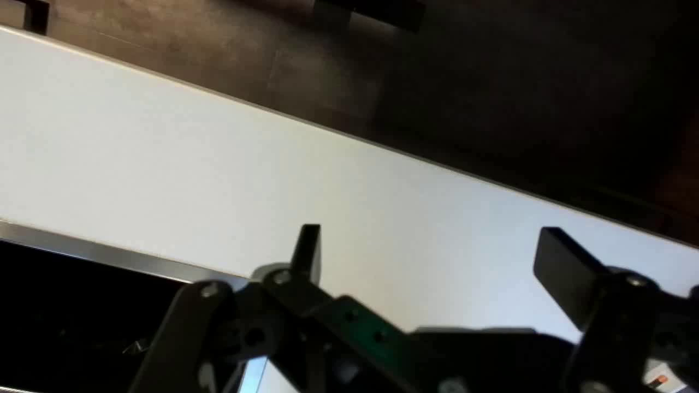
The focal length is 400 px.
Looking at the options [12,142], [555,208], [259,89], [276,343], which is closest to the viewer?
[276,343]

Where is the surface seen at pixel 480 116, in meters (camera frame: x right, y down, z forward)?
(0.370, -0.237, 1.162)

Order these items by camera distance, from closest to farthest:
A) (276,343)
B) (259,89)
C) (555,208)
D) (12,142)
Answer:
(276,343)
(12,142)
(555,208)
(259,89)

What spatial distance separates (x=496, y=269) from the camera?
410 mm

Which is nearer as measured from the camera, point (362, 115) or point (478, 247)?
point (478, 247)

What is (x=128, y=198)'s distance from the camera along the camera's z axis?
1.158ft

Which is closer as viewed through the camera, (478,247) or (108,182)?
(108,182)

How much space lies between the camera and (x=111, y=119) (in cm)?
33.5

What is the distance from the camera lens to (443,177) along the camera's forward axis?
37.8 cm

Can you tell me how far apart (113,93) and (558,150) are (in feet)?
3.947

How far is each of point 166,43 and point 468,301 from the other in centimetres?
100.9

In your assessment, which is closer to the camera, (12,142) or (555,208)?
(12,142)

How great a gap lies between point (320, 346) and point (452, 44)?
1.144m

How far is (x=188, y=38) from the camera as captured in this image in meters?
1.044

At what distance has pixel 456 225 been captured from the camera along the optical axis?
0.392m

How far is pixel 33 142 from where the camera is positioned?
33.5 centimetres

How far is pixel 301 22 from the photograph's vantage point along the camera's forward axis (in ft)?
3.463

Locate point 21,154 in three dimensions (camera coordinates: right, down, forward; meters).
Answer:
(-0.277, -0.037, 0.336)

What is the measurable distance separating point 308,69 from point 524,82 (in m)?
0.613

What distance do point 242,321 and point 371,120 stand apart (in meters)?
1.064

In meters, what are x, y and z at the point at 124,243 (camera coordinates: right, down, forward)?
(-0.206, 0.040, 0.362)

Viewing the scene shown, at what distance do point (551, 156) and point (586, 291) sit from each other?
1216 mm

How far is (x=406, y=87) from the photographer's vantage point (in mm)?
1123
